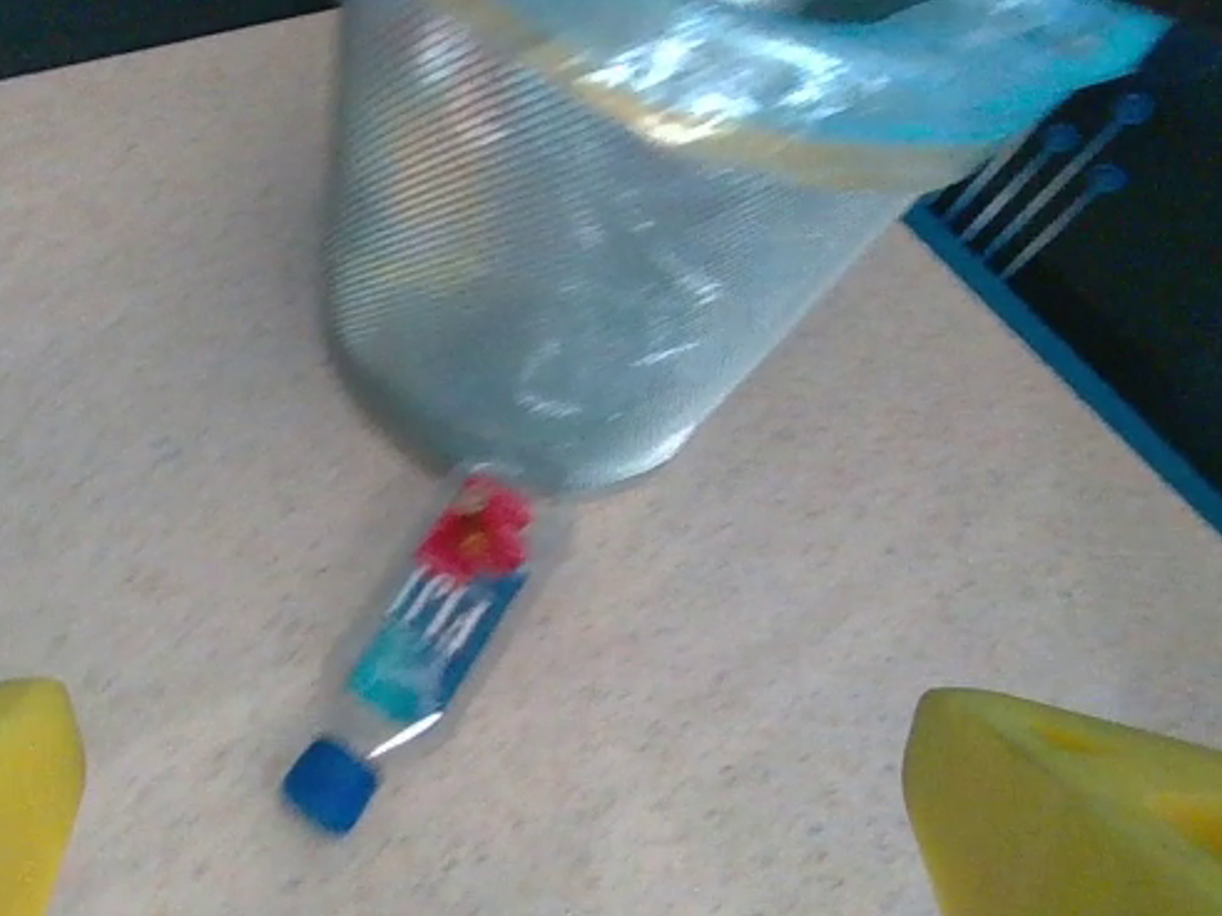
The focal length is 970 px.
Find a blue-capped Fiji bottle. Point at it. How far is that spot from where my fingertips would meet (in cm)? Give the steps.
Where the fingertips would meet: pixel (488, 738), depth: about 9.3 cm
Blue-capped Fiji bottle: pixel (444, 613), depth: about 37.1 cm
Ahead = object depth - fingertip depth = 37.1 - 9.3 = 27.8 cm
Right of the fingertips: about -1.3 cm
Down from the fingertips: about 5.4 cm
Straight-line distance = sqrt(ahead^2 + right^2 + down^2) = sqrt(27.8^2 + (-1.3)^2 + 5.4^2) = 28.3 cm
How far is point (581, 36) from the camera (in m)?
0.231
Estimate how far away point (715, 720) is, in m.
0.429
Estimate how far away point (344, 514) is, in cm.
44.5
